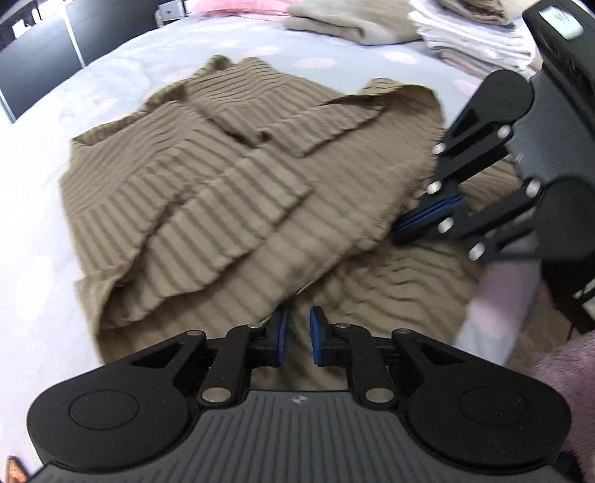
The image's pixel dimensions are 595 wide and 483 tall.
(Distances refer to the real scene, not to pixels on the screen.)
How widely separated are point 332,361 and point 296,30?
0.743 m

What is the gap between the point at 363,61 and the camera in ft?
1.277

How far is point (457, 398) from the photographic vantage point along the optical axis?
0.171 feet

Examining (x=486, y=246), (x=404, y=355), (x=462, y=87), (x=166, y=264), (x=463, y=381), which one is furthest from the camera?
(x=462, y=87)

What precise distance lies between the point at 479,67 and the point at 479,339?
0.542m

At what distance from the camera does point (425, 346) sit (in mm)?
82

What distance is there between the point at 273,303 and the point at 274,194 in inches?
2.57

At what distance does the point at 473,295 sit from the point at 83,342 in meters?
0.284

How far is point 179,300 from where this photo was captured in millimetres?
140

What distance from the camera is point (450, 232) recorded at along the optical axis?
0.134 meters

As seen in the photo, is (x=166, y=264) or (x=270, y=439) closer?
(x=270, y=439)

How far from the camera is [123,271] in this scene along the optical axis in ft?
0.454

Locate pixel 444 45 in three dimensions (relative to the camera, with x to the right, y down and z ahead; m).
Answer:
(0.294, -0.423, 0.399)

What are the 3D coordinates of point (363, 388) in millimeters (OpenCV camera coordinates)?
(15, 34, 61)

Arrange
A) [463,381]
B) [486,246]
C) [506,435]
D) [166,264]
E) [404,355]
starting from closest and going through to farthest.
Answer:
1. [506,435]
2. [463,381]
3. [404,355]
4. [486,246]
5. [166,264]

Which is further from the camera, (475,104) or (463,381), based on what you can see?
(475,104)

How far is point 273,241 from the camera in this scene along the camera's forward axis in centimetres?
15.0

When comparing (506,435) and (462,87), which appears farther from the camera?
(462,87)

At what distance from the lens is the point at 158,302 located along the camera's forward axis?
0.134 metres

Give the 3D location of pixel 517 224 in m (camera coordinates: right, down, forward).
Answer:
(0.099, -0.012, 0.100)

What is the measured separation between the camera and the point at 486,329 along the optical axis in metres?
0.145

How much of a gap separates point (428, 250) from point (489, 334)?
2.77 inches

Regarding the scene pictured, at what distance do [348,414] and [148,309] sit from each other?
4.77 inches
